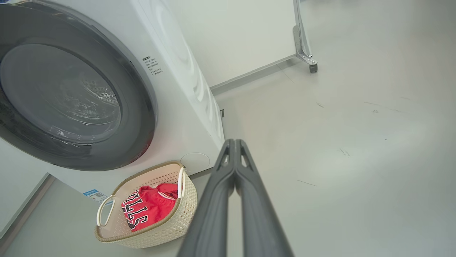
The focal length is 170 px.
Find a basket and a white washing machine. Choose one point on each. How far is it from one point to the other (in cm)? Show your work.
Basket: pixel (116, 230), depth ≈ 55.3 cm
White washing machine: pixel (109, 111), depth ≈ 52.8 cm
Difference in the image plane ≈ 37.9 cm
Depth difference = 55.3 − 52.8 = 2.5 cm
Distance = √(difference in the image plane² + depth difference²) = √(37.9² + 2.5²) = 38.0 cm
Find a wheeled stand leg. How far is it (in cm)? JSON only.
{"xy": [306, 58], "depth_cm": 98.8}
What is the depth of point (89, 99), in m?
0.505
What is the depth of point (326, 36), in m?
1.196
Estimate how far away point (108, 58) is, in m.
0.382
